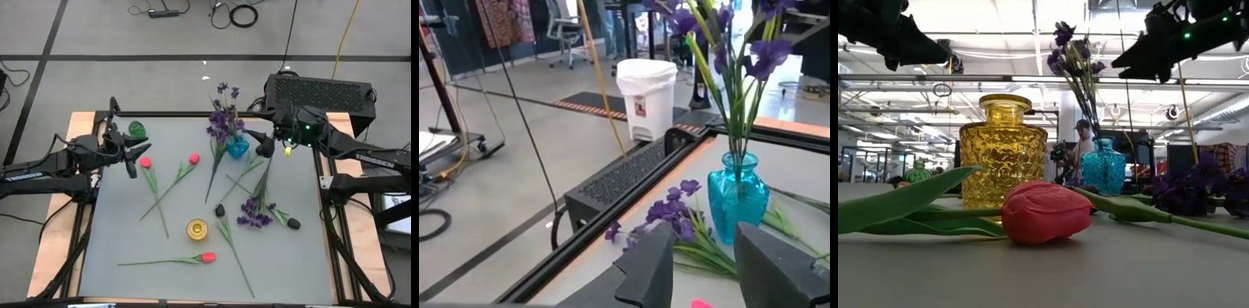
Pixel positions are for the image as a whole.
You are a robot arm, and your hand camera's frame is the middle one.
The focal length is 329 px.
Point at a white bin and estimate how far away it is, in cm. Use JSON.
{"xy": [646, 93], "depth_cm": 244.8}
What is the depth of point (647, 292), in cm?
6.3
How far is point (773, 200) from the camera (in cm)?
55.1
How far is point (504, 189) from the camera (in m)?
2.20
